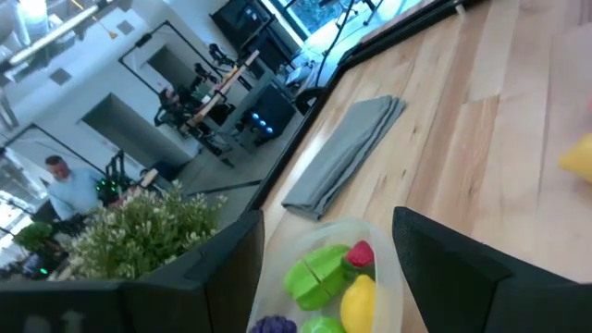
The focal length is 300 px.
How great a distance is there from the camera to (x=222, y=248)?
0.074 metres

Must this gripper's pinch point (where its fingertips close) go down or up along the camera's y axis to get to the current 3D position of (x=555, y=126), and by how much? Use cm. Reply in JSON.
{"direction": "up", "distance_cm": 5.8}

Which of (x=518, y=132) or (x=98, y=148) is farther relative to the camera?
(x=98, y=148)

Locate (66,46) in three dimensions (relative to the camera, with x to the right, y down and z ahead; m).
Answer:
(-2.985, -1.572, 3.800)

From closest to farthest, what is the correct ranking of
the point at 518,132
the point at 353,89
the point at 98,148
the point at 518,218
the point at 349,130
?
the point at 518,218 < the point at 518,132 < the point at 349,130 < the point at 353,89 < the point at 98,148

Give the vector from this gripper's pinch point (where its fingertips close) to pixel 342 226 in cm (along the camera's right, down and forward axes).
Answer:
(3.6, 4.1, 20.5)

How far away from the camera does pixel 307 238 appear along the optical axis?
347 millimetres

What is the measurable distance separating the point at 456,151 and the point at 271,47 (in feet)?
13.997

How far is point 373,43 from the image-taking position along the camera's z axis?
0.755 metres

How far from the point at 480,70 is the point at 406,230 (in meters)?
0.401

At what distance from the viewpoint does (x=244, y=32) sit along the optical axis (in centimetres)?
438.2

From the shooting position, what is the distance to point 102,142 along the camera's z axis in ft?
12.635

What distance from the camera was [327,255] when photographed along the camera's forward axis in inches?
11.75

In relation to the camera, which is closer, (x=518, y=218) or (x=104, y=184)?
(x=518, y=218)

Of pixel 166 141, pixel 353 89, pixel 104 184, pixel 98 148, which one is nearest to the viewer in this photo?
pixel 353 89

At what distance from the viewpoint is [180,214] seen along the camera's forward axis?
0.335 meters

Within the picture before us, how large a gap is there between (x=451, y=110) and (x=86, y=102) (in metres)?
4.619

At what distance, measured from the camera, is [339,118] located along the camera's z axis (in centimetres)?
61.5

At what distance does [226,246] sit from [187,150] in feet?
14.917

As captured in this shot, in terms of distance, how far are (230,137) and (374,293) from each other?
3583 mm

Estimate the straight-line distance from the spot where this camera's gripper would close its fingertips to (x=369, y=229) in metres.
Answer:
0.188

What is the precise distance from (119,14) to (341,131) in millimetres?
4799

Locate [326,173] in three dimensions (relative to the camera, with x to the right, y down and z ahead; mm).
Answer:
(42, 6, 452)

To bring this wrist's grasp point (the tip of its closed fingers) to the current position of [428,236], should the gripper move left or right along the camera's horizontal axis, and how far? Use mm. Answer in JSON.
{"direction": "right", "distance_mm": 25}

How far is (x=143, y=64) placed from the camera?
4.122 metres

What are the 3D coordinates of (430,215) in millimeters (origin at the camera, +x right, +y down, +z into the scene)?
(133, 46, 301)

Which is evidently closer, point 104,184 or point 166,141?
point 104,184
